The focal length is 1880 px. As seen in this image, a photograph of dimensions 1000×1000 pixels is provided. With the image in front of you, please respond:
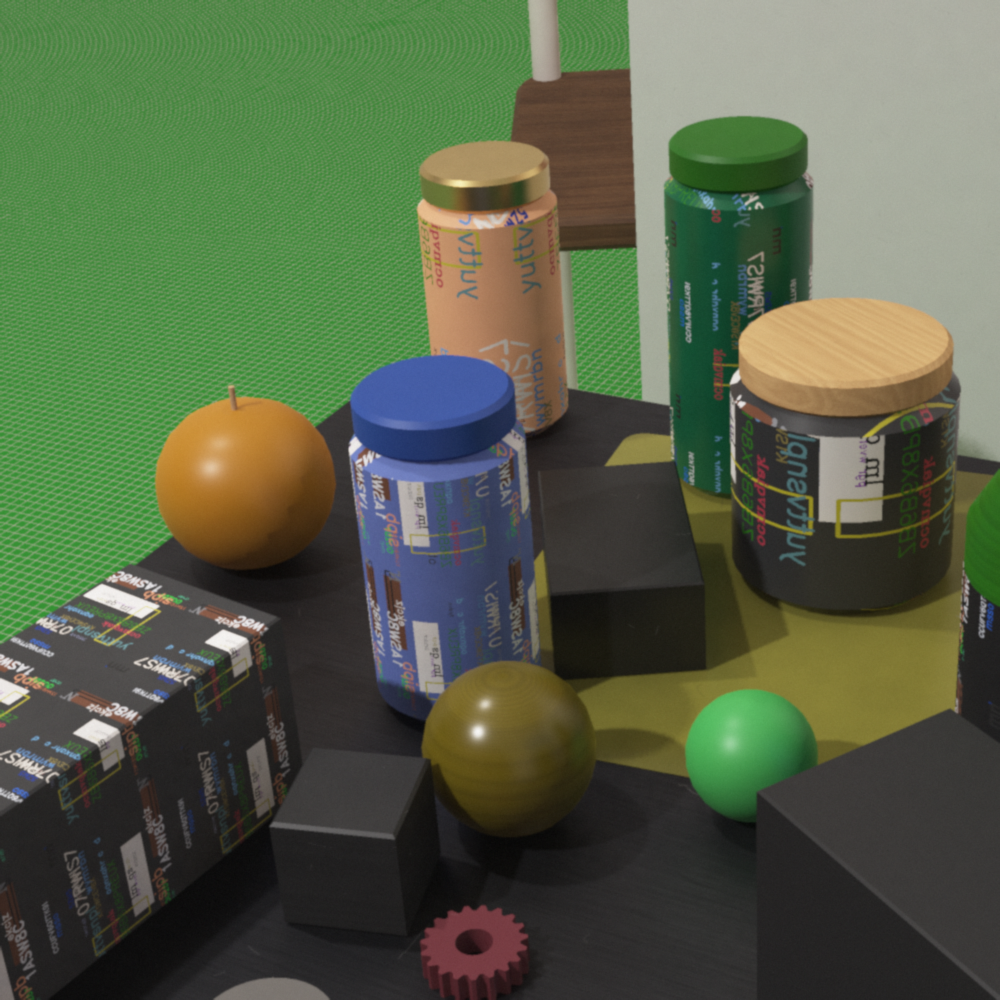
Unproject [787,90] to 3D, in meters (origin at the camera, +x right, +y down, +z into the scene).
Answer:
(0.170, -0.242, 1.110)

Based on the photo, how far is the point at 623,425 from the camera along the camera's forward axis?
2.856 ft

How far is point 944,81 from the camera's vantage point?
3.483ft

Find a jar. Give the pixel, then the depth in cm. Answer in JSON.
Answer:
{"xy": [728, 269], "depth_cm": 74.5}

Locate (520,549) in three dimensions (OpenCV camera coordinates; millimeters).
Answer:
(7, 17, 647)

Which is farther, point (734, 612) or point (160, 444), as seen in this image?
point (160, 444)

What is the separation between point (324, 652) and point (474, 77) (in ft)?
9.509

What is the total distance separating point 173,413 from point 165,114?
1276 millimetres

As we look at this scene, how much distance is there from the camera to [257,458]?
0.740 meters

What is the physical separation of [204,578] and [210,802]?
0.186 meters

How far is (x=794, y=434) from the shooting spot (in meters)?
0.681

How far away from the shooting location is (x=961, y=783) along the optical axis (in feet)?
1.587

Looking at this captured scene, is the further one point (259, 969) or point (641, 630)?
point (641, 630)

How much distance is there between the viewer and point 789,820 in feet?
1.565

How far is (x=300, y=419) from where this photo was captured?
76.5cm

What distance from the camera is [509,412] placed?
626 millimetres

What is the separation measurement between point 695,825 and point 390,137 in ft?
8.891

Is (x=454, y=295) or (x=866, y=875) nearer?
(x=866, y=875)
